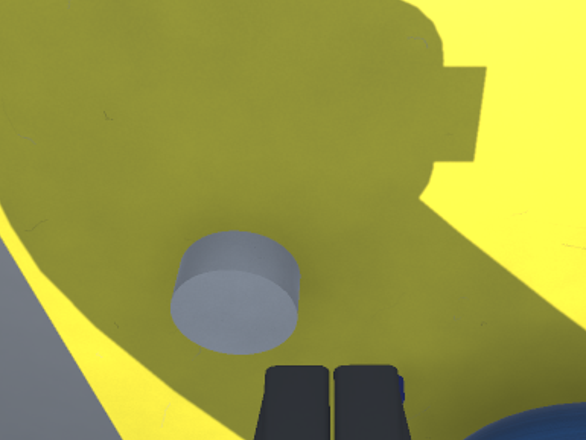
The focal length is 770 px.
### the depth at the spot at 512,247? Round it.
25 centimeters

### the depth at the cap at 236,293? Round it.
24 centimeters

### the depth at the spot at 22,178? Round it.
24 centimeters

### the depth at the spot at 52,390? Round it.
150 centimeters

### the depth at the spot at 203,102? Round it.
22 centimeters

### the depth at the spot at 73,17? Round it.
20 centimeters

